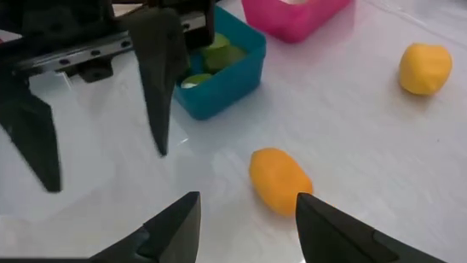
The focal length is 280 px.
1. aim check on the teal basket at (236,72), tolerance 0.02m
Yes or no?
no
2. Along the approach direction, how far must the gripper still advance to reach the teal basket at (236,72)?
roughly 9.6in
